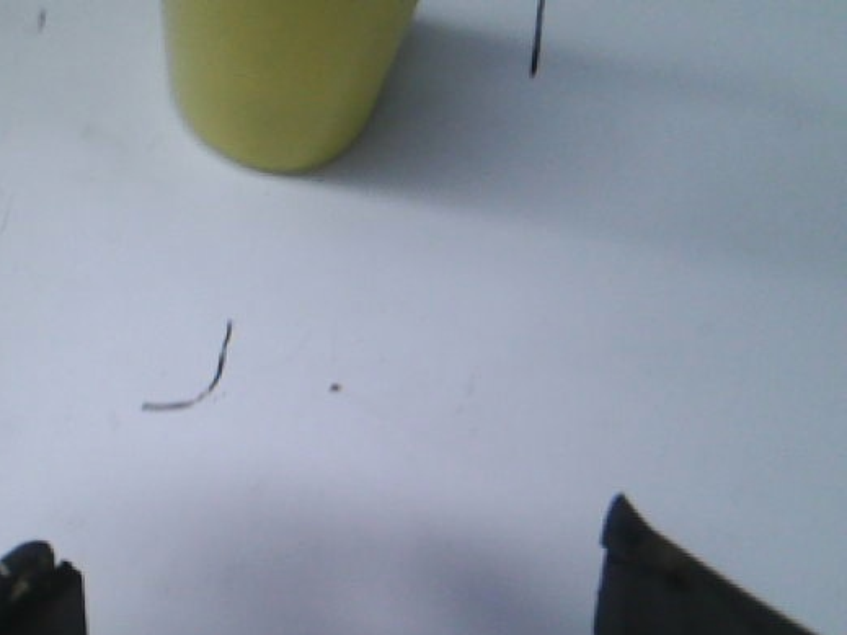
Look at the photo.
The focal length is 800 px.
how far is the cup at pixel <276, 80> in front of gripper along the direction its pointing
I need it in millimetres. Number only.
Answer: 112
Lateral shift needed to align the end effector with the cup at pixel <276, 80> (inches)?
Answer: 0.5 left
